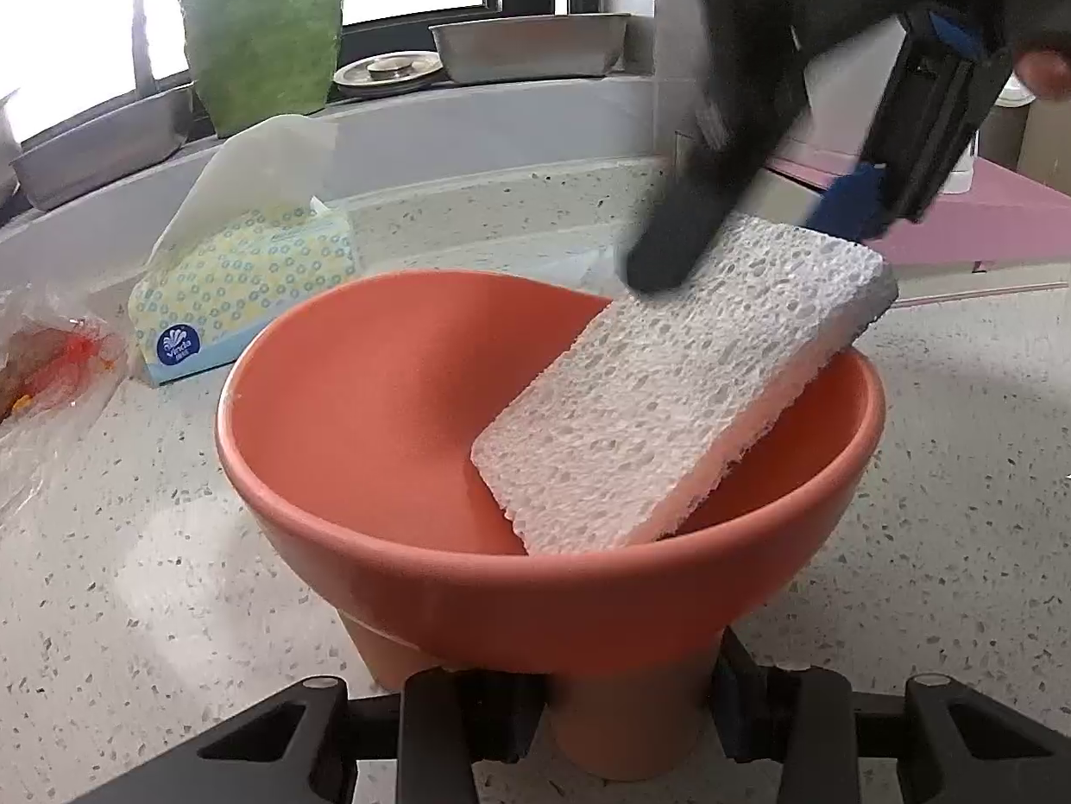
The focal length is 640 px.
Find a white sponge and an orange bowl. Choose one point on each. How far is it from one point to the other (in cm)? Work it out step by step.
White sponge: pixel (674, 399), depth ≈ 13.6 cm
Orange bowl: pixel (406, 399), depth ≈ 16.6 cm
Offset in the image plane ≈ 7.0 cm
Depth offset = 16.6 - 13.6 = 3.0 cm
Total distance = √(offset in the image plane² + depth offset²) = √(7.0² + 3.0²) = 7.6 cm
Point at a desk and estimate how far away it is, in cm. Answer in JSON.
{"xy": [1002, 451], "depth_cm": 24.2}
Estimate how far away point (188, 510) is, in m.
0.210
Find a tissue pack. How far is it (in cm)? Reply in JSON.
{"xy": [242, 295], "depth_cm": 27.3}
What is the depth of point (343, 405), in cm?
14.8
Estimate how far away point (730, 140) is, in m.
0.105
